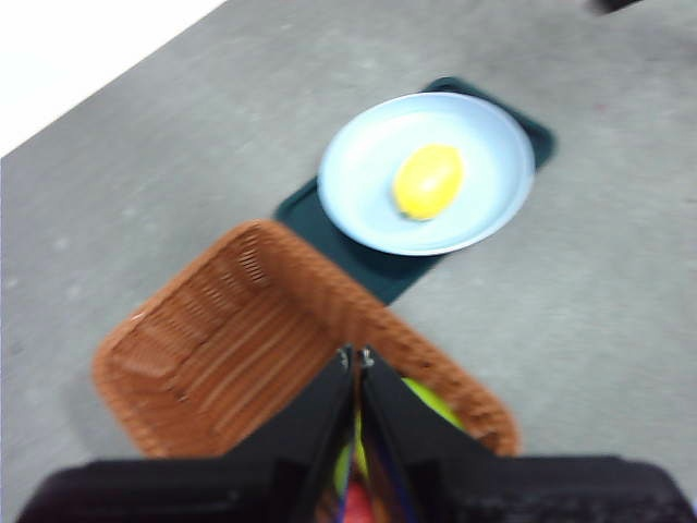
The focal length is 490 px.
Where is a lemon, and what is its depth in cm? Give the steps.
Location: (427, 182)
Endpoints: (400, 209), (457, 151)
Size in the image = √((457 - 400)² + (209 - 151)²) = 81 px
Physical size ≈ 7.4 cm
Distance = focal length × physical size / size in the image = 490 × 7.4 / 81 = 44.8 cm
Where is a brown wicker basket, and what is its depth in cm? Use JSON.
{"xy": [211, 356], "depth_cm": 44.4}
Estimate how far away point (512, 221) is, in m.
0.47
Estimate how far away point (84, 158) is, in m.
0.62
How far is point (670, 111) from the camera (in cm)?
50.2
